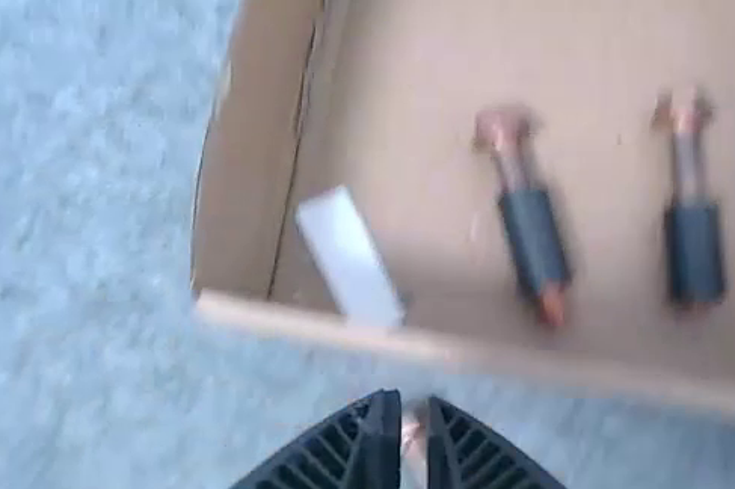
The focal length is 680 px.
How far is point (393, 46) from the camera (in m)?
0.239
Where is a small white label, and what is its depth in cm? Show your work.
Pixel: (349, 255)
Edges: (323, 277), (377, 251)
Size in the image = √((377 - 323)² + (277 - 251)²) = 60 px
True size ≈ 2.0 cm
Distance = focal length · true size / size in the image = 680 · 2.0 / 60 = 22.7 cm
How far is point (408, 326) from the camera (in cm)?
22.8
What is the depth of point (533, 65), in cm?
24.2
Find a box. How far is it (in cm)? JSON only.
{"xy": [503, 356], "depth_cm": 16.1}
